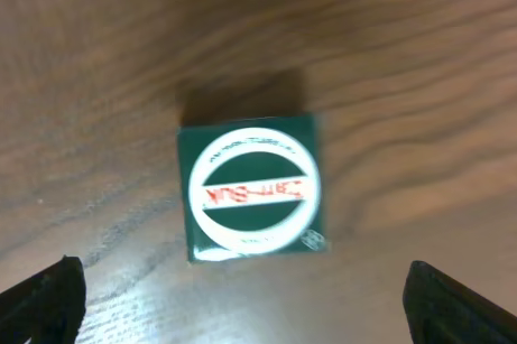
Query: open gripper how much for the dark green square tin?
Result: 6 cm
